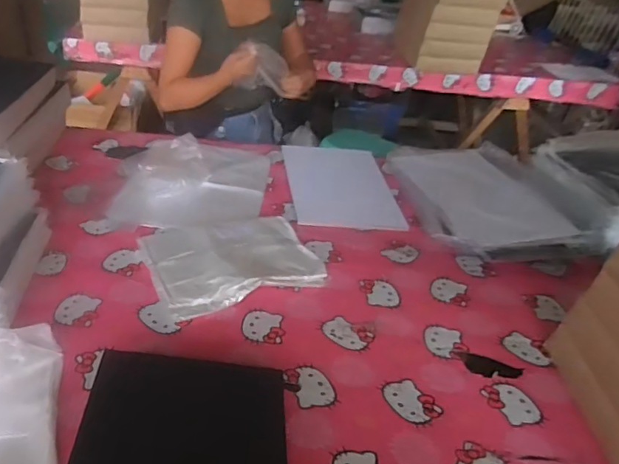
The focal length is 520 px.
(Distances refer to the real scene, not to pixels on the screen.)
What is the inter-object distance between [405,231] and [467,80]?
1636 millimetres

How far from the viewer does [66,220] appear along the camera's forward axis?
3.516ft

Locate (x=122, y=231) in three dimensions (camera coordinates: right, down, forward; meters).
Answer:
(-0.399, -0.002, 1.073)

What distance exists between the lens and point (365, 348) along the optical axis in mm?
918

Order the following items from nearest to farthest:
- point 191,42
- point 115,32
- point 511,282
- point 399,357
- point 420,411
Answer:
point 420,411
point 399,357
point 511,282
point 191,42
point 115,32

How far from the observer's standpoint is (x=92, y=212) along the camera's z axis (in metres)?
1.107

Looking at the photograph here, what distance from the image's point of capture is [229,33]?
150.4 cm

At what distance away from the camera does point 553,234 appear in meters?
1.243

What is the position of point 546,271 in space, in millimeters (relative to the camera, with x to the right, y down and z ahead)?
(512, 94, 1253)

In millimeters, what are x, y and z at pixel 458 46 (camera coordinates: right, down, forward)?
(620, -793, 2506)

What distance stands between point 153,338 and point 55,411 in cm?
20.5

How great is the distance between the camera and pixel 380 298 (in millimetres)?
1046

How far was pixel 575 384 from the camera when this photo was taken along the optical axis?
0.910 m

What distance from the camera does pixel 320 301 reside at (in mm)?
1001

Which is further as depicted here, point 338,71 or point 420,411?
point 338,71

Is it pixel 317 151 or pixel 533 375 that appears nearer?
pixel 533 375

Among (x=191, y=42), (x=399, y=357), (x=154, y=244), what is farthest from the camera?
(x=191, y=42)

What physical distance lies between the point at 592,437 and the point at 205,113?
1.248 meters

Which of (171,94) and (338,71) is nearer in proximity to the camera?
(171,94)

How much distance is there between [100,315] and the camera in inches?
33.98

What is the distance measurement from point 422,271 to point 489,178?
392mm

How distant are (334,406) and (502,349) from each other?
1.182 feet

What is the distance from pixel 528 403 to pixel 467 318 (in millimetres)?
204
